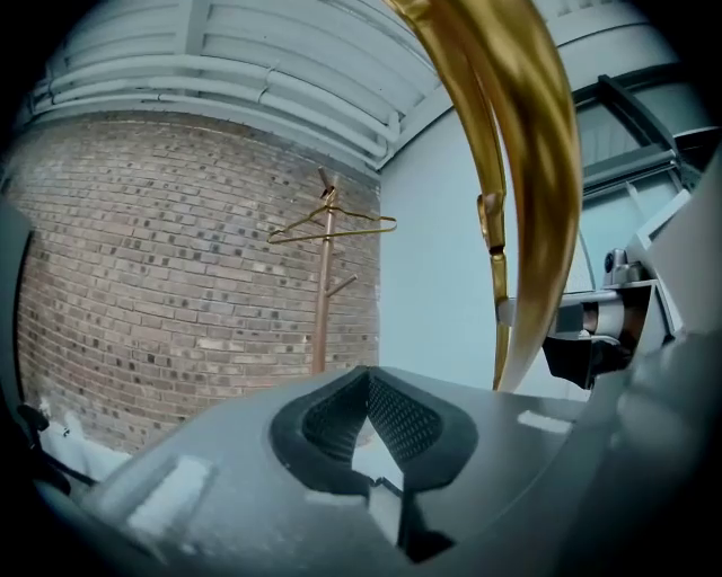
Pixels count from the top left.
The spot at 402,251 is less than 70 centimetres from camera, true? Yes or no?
No.
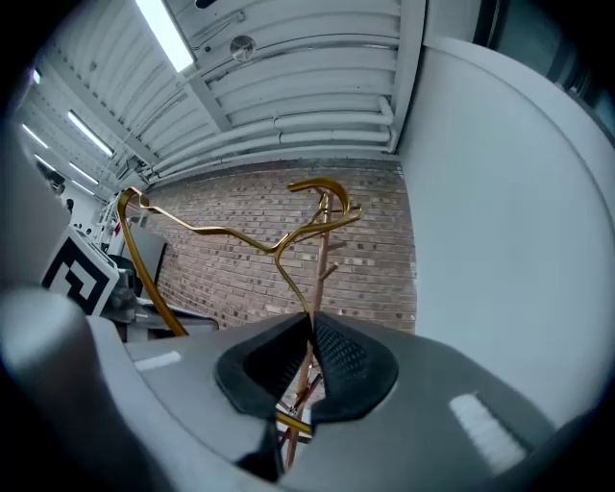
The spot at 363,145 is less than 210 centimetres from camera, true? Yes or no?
Yes.
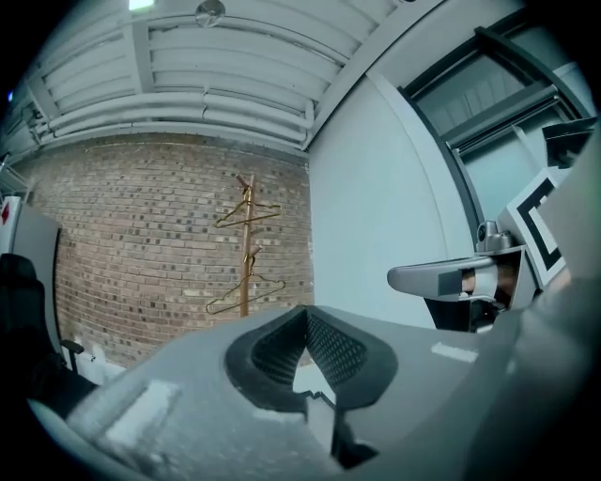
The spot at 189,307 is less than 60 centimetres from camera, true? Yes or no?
No.
